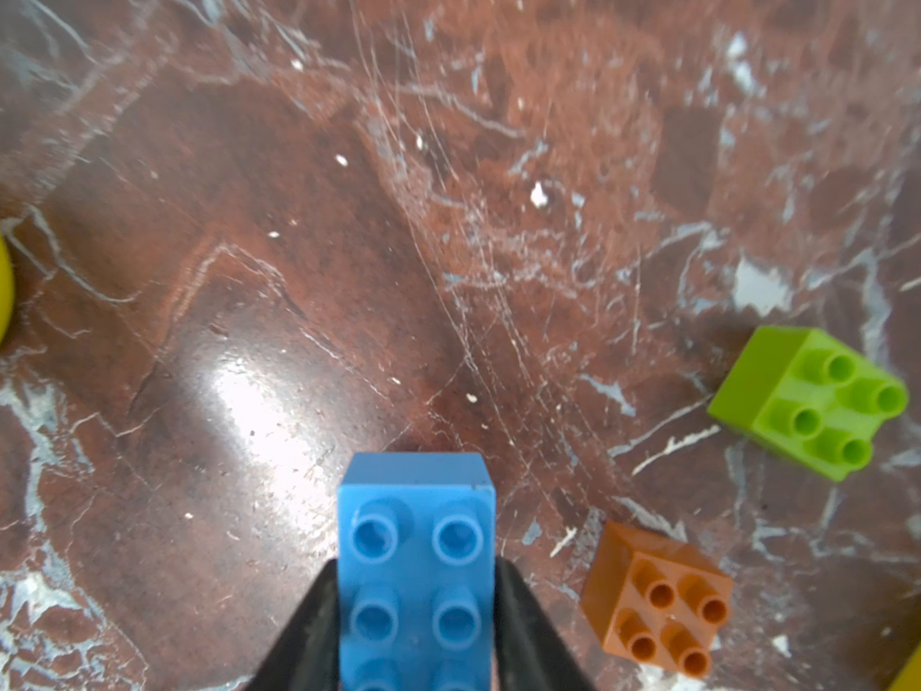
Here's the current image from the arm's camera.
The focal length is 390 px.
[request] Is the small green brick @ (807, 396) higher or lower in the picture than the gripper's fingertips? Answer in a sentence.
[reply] In the picture, the small green brick @ (807, 396) appears higher than the gripper's fingertips.
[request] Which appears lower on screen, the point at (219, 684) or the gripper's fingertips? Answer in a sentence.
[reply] The point at (219, 684) is lower in the shot.
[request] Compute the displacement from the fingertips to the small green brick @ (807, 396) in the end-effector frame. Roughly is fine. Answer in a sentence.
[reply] To touch the small green brick @ (807, 396), the robot must shift its gripper 11 cm to the right, 3 cm up and 3 cm forward.
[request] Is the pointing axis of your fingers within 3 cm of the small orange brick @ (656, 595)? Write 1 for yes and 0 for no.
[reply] 0
